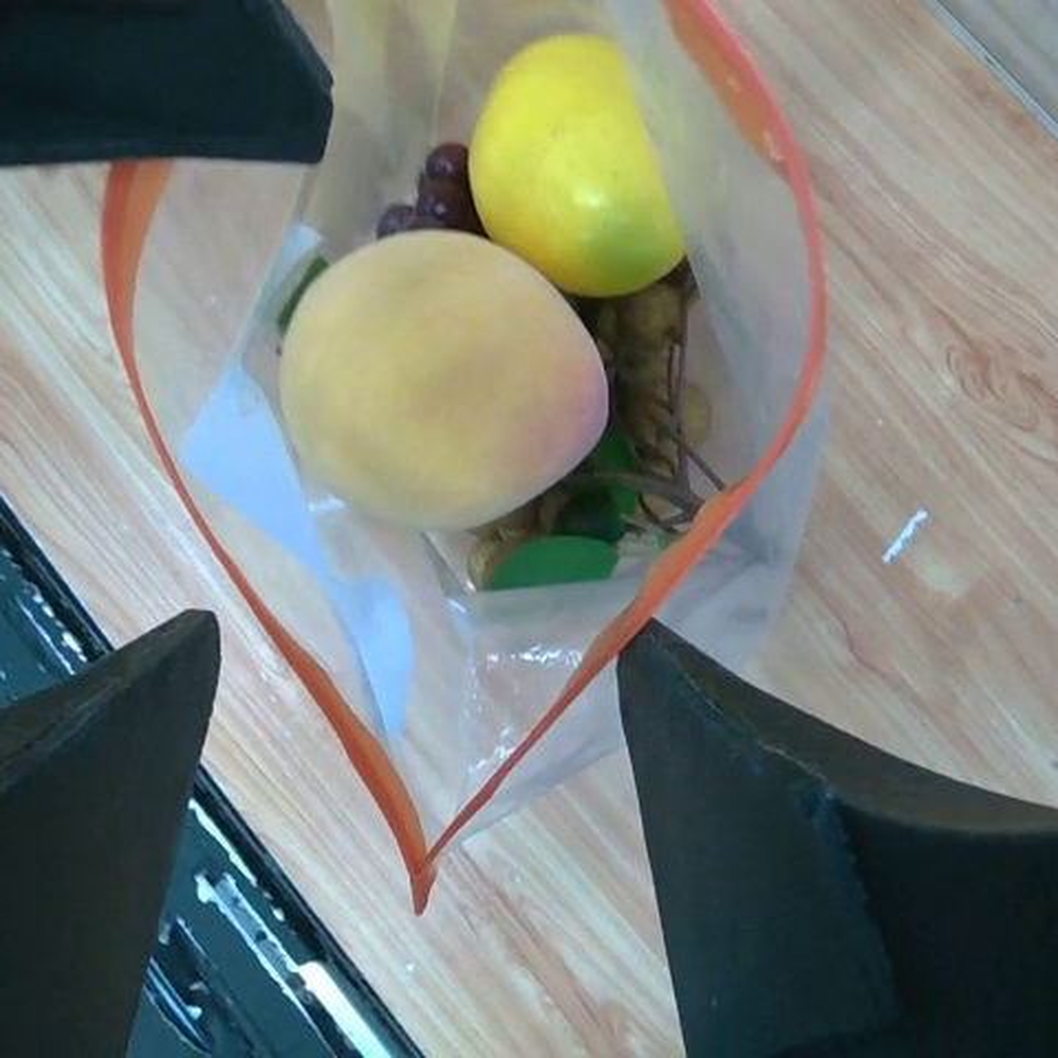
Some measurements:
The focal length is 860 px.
Grasp planning: width of the yellow oval fruit at (563, 170)? Approximately 4.8 centimetres
